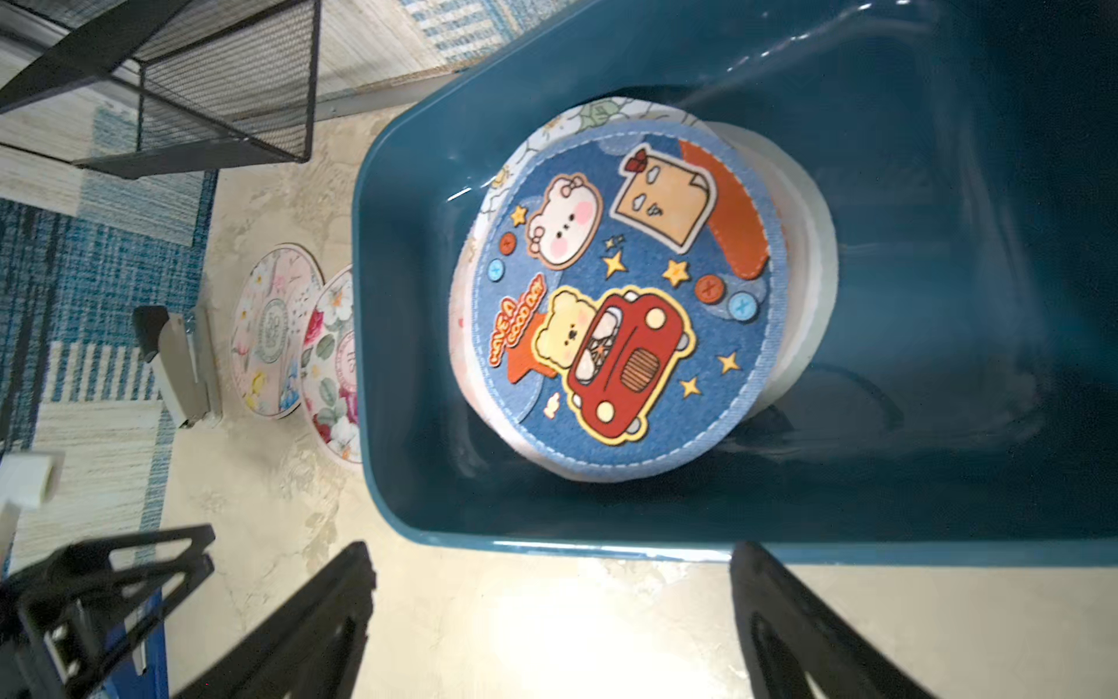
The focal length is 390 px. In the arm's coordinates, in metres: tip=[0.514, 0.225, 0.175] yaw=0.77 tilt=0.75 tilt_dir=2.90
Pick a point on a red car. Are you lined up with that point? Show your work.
Red car: pixel (638, 338)
Going straight down, the gripper lands at: (664, 484)
Gap right in the picture ≈ -0.007 m
Gap up in the picture ≈ 0.072 m
Picture right, in the arm's axes = (cos(yaw), sin(yaw)) = (cos(0.77), sin(0.77)) = (0.718, 0.696)
Picture up, in the arm's axes = (-sin(yaw), cos(yaw)) = (-0.696, 0.718)
Move = gap right × picture right + gap up × picture up = -0.007 × (0.718, 0.696) + 0.072 × (-0.696, 0.718) = (-0.055, 0.047) m
Target = tip + move = (0.514, 0.225) + (-0.055, 0.047) = (0.459, 0.272) m
Length of the move = √((-0.055)² + 0.047²) = 0.072 m
Lined up (within 0.02 m)? 0.072 ≥ 0.02, so no
